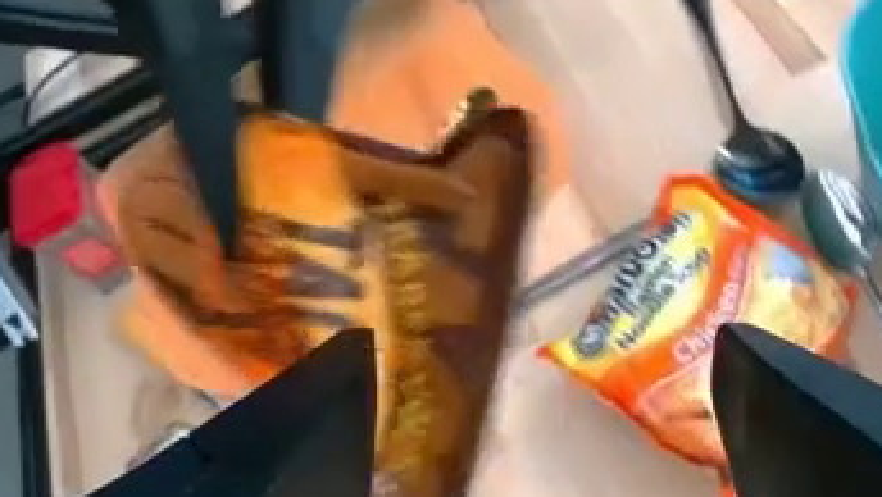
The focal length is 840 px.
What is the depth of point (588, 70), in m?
0.54
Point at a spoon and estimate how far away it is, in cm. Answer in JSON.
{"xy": [837, 213], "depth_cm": 42.0}
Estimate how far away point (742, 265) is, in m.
0.40
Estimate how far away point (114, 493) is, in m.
0.07
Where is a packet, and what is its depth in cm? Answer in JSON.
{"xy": [724, 270], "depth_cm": 40.3}
